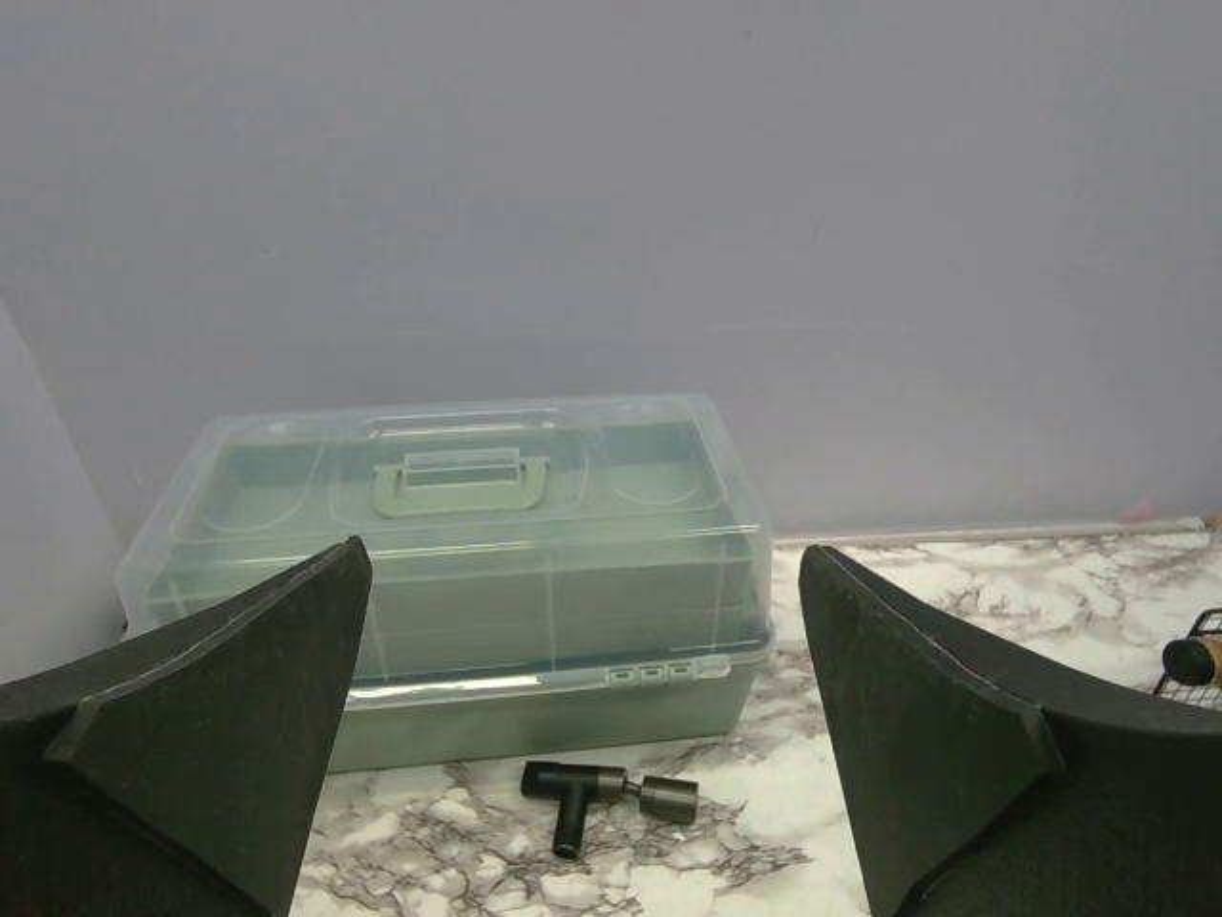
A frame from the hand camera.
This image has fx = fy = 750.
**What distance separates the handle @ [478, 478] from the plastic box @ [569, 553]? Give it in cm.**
9.5 centimeters.

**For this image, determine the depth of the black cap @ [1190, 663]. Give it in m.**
0.445 meters.

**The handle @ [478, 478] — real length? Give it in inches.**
4.5 inches.

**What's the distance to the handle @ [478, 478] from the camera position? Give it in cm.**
51.4 centimeters.

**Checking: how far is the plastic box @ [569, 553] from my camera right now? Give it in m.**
0.462 meters.

